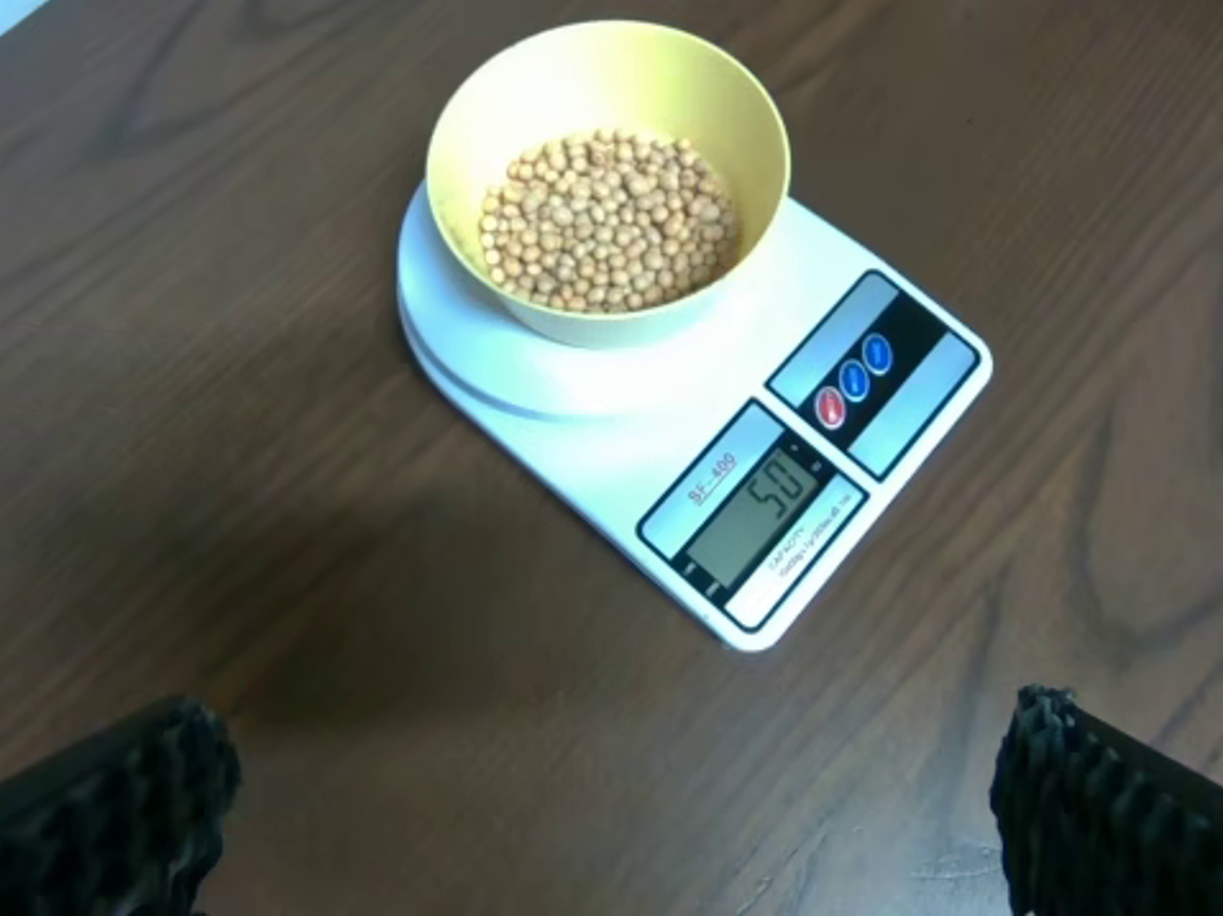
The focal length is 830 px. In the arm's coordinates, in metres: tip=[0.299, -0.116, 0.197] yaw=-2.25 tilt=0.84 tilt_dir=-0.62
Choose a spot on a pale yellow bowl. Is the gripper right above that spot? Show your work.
Pale yellow bowl: pixel (610, 72)
Spot straight below the gripper: (654, 779)
Gap right in the image ≈ -0.012 m
Gap up in the image ≈ 0.239 m
Image right, in the arm's axes = (cos(yaw), sin(yaw)) = (cos(-2.25), sin(-2.25)) = (-0.628, -0.778)
Image up, in the arm's axes = (-sin(yaw), cos(yaw)) = (0.778, -0.628)
Move = gap right × image right + gap up × image up = -0.012 × (-0.628, -0.778) + 0.239 × (0.778, -0.628) = (0.193, -0.141) m
Goal = tip + move = (0.299, -0.116) + (0.193, -0.141) = (0.492, -0.257) m
Length of the move = √(0.193² + (-0.141)²) = 0.239 m
Lined up (within 0.02 m)? 0.239 ≥ 0.02, so no
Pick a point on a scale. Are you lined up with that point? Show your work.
Scale: pixel (730, 441)
Spot straight below the gripper: (654, 779)
Gap right in the image ≈ 0.029 m
Gap up in the image ≈ 0.114 m
Image right, in the arm's axes = (cos(yaw), sin(yaw)) = (cos(-2.25), sin(-2.25)) = (-0.628, -0.778)
Image up, in the arm's axes = (-sin(yaw), cos(yaw)) = (0.778, -0.628)
Move = gap right × image right + gap up × image up = 0.029 × (-0.628, -0.778) + 0.114 × (0.778, -0.628) = (0.070, -0.094) m
Goal = tip + move = (0.299, -0.116) + (0.070, -0.094) = (0.369, -0.210) m
Length of the move = √(0.070² + (-0.094)²) = 0.117 m
Lined up (within 0.02 m)? 0.117 ≥ 0.02, so no
